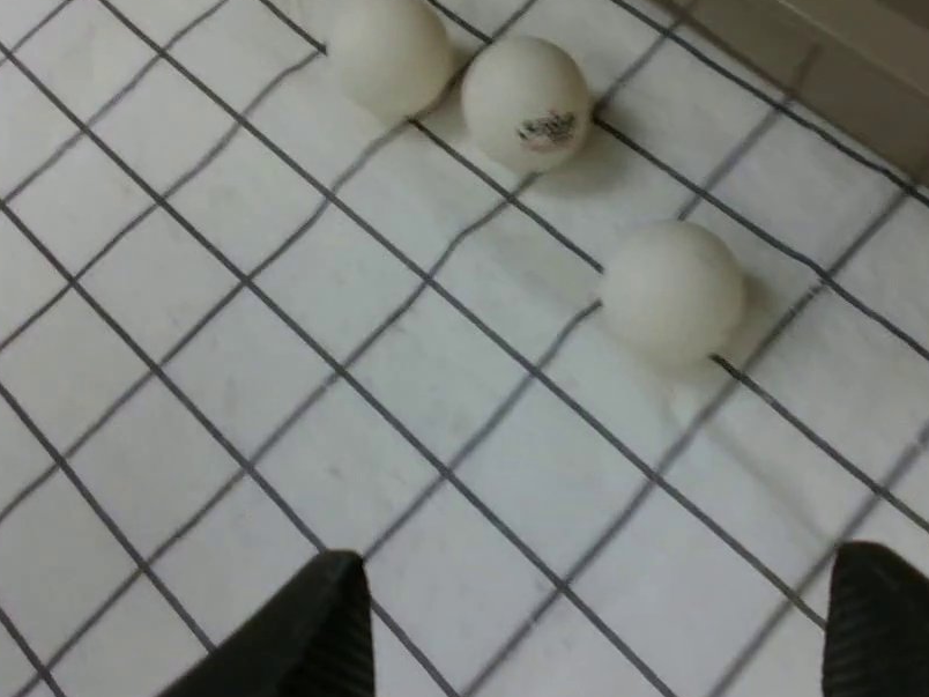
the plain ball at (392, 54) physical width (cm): 4
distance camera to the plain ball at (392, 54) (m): 0.34
